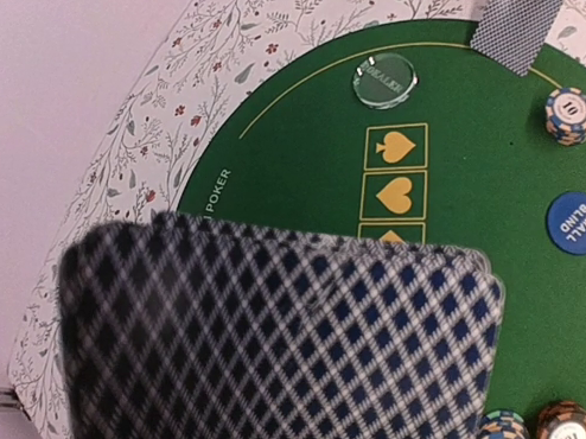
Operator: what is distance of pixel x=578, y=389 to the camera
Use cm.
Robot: 21.7
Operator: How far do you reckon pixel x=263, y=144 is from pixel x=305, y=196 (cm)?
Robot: 8.1
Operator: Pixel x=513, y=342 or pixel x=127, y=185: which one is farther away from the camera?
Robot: pixel x=127, y=185
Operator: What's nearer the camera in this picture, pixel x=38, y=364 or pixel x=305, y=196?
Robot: pixel x=305, y=196
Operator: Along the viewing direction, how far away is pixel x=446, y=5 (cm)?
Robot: 36.2
